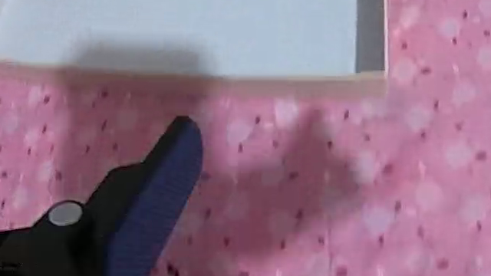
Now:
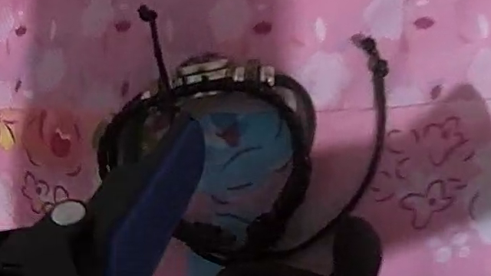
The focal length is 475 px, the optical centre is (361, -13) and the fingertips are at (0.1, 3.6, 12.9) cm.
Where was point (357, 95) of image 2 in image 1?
out of view
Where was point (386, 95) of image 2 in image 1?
out of view
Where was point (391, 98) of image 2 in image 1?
out of view
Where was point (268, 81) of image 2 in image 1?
out of view
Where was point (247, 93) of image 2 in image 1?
out of view
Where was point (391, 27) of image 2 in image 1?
[322, 275]
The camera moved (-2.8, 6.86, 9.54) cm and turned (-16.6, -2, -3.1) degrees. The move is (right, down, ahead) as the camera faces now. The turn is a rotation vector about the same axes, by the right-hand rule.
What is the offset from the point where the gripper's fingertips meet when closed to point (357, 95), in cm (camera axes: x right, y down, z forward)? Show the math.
In image 1: out of view, so can't triangulate
Depth by eye ≈ 14.3 cm
Right of the camera = (x − centre x) × depth ÷ focal length = (357 − 361) × 14.3 ÷ 475 = -0.1 cm
Down from the camera = (y − centre y) × depth ÷ focal length = (95 − (-13)) × 14.3 ÷ 475 = 3.3 cm
Offset = (right, down, depth) − fingertips = (-0.1, 3.3, 14.3) − (0.1, 3.6, 12.9) = (-0.2, -0.3, 1.4) cm
Would the fingertips close on that exact spot? maybe
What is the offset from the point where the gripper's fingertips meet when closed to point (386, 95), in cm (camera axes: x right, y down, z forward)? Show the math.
In image 1: out of view, so can't triangulate
Depth by eye ≈ 14.3 cm
Right of the camera = (x − centre x) × depth ÷ focal length = (386 − 361) × 14.3 ÷ 475 = 0.8 cm
Down from the camera = (y − centre y) × depth ÷ focal length = (95 − (-13)) × 14.3 ÷ 475 = 3.3 cm
Offset = (right, down, depth) − fingertips = (0.8, 3.3, 14.3) − (0.1, 3.6, 12.9) = (0.7, -0.3, 1.4) cm
Would the fingertips close on that exact spot? maybe
